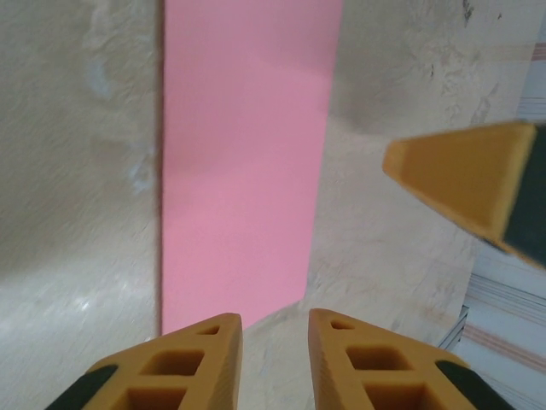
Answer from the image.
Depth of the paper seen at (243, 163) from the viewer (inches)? It's roughly 5.8 inches from the lens.
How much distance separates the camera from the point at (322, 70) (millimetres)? Approximately 168 millimetres.
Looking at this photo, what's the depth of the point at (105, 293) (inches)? I'd estimate 4.6 inches.
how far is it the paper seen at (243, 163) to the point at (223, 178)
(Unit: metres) Just about 0.013 metres.
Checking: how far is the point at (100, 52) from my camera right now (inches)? It's 3.8 inches away.
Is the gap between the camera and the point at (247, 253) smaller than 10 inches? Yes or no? yes
